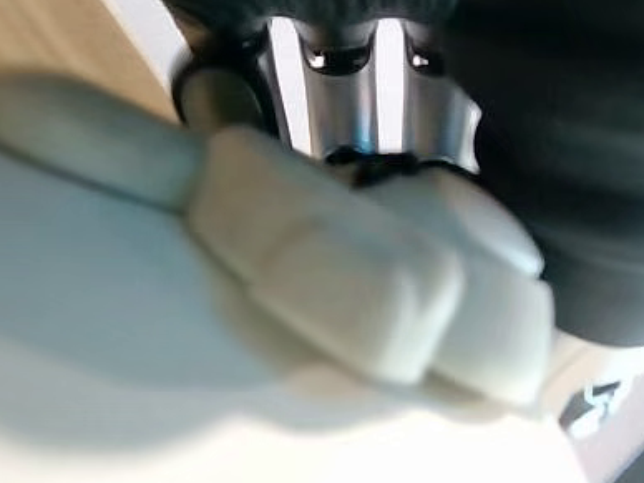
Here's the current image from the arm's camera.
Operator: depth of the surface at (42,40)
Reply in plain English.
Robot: The z-distance from the camera to the surface at (42,40) is 8.5 cm.
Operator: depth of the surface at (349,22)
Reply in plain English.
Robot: The z-distance from the camera to the surface at (349,22) is 6.8 cm.
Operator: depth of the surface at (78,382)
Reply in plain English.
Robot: The z-distance from the camera to the surface at (78,382) is 3.7 cm.
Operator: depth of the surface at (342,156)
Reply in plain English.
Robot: The z-distance from the camera to the surface at (342,156) is 9.7 cm.
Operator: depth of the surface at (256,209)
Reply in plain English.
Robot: The z-distance from the camera to the surface at (256,209) is 4.8 cm.
